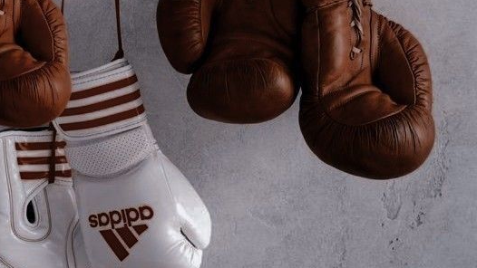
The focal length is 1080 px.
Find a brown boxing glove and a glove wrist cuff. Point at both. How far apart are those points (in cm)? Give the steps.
Brown boxing glove: pixel (238, 9), depth: about 123.9 cm
Glove wrist cuff: pixel (102, 103), depth: about 127.3 cm
Offset in the image plane: about 19.2 cm
Depth offset = 127.3 - 123.9 = 3.4 cm
Distance = sqrt(offset in the image plane^2 + depth offset^2) = sqrt(19.2^2 + 3.4^2) = 19.5 cm
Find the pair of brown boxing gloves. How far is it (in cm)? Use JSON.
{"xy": [296, 38], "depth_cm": 122.2}
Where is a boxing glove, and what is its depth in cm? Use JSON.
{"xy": [36, 254], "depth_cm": 132.8}
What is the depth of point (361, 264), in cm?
140.6
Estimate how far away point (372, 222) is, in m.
1.401
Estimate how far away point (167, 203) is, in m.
1.253
